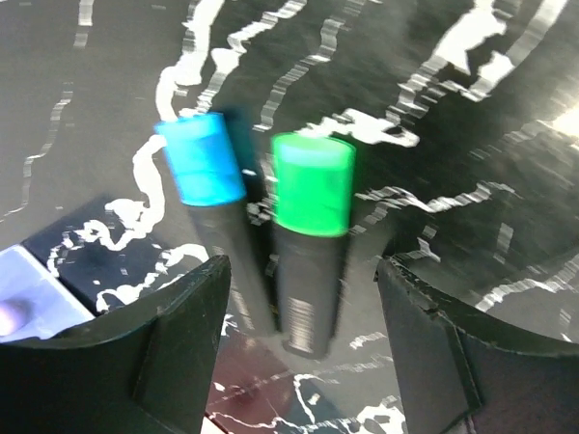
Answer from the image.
(1) Gripper needs to go left or right to reach the blue cap?
Solution: Left
(2) Is the green-capped marker at pixel 314,167 within 0.03 m of the gripper's line of approach?
Solution: No
(3) how far do I still have to push forward to be even with the green-capped marker at pixel 314,167
No need to be exact.
Solution: Around 0.01 m
